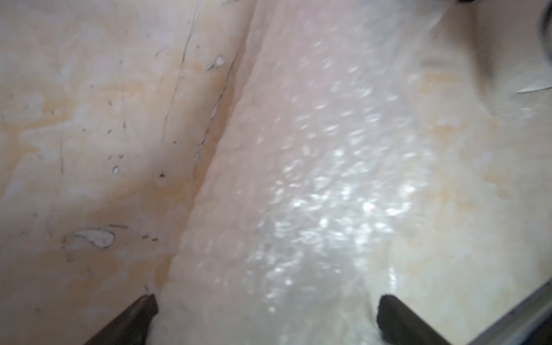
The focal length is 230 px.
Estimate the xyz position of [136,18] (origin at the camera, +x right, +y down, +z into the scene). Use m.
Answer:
(-0.083, -0.085, 0.134)

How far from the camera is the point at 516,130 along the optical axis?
29.7 cm

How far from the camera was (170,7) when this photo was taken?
143 millimetres

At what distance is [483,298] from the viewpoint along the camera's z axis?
0.229m

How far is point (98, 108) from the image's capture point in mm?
120

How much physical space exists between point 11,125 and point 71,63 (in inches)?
1.57

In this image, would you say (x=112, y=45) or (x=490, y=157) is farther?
(x=490, y=157)

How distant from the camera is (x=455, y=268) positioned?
21.9 centimetres

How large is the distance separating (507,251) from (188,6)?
36.6 cm

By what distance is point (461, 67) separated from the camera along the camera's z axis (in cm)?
26.4

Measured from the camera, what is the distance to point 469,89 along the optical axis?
0.266 m

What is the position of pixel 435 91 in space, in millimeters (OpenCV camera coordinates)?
(156, -74, 240)

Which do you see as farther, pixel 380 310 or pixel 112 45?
pixel 112 45

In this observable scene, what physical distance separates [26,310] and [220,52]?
0.162 m

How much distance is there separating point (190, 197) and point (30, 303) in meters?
0.082

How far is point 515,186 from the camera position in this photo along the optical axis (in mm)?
280

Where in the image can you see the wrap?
(307, 173)

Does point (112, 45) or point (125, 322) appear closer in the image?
point (125, 322)
